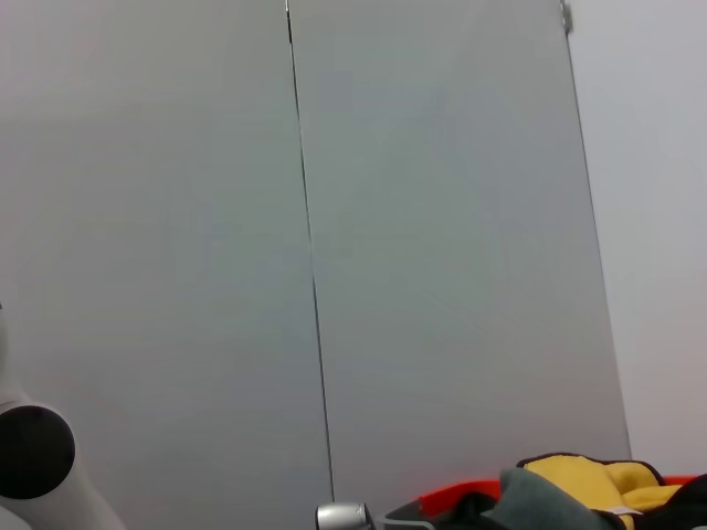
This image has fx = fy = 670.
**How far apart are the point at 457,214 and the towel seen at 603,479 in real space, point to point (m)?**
Estimated: 0.360 m.

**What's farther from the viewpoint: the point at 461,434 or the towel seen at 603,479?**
Looks like the point at 461,434.

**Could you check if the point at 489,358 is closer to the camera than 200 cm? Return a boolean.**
true

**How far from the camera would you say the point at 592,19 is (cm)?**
I'd estimate 87.7 cm.

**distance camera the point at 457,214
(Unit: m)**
Around 0.850 m.

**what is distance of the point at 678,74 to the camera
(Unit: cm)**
75.2 cm, roughly.

